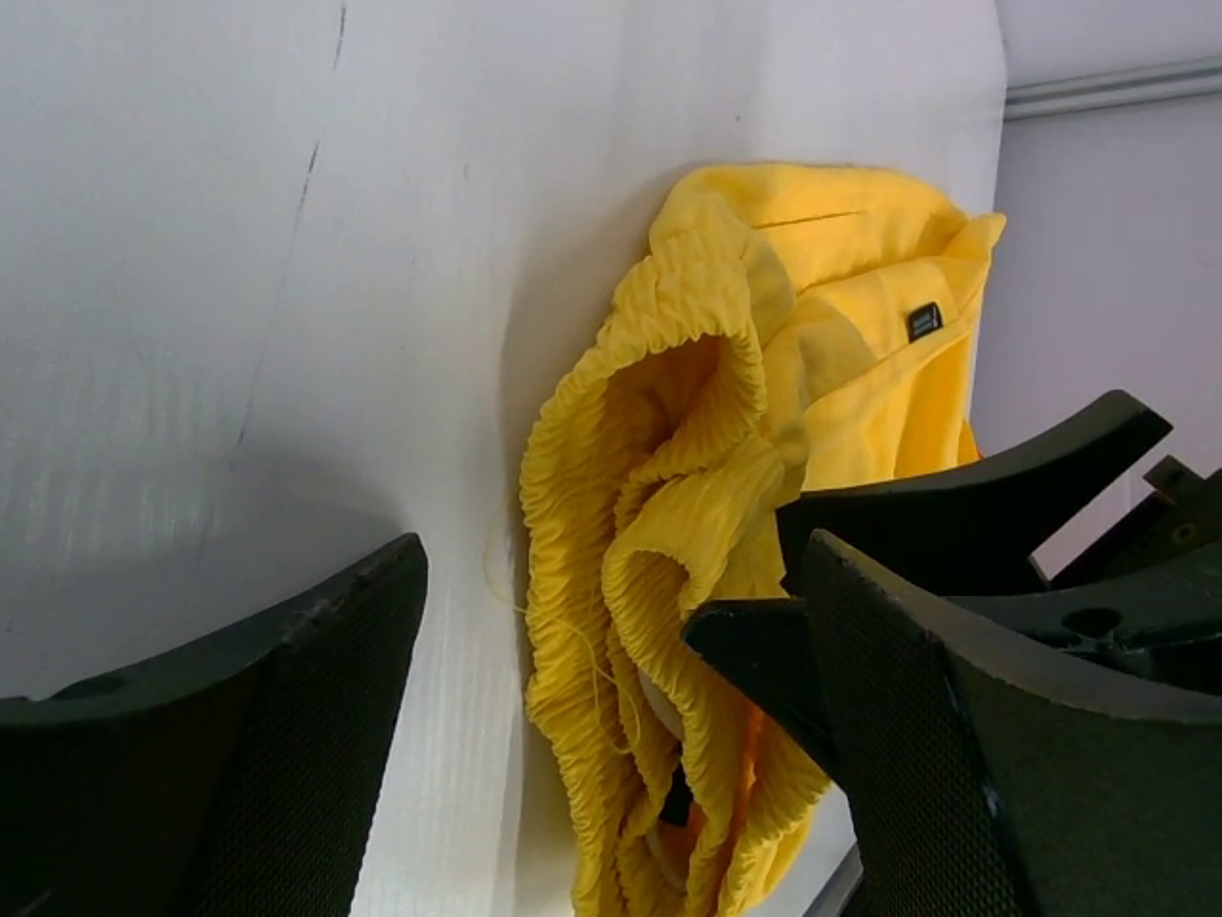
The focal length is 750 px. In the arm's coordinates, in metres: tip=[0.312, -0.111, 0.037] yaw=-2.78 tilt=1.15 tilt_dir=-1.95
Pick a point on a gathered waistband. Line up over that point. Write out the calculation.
Gathered waistband: at (631, 554)
Spot straight below the gripper: (480, 531)
Error right in the picture ≈ 0.018 m
Error up in the picture ≈ -0.005 m
Picture right, in the arm's axes = (cos(yaw), sin(yaw)) = (cos(-2.78), sin(-2.78)) = (-0.935, -0.354)
Picture up, in the arm's axes = (-sin(yaw), cos(yaw)) = (0.354, -0.935)
Move = error right · picture right + error up · picture up = 0.018 · (-0.935, -0.354) + (-0.005) · (0.354, -0.935) = (-0.019, -0.002) m
Target = tip + move = (0.312, -0.111) + (-0.019, -0.002) = (0.293, -0.113) m
Distance to move = √((-0.019)² + (-0.002)²) = 0.019 m
Lined up to begin with (within 0.02 m)? 0.019 < 0.02, so yes
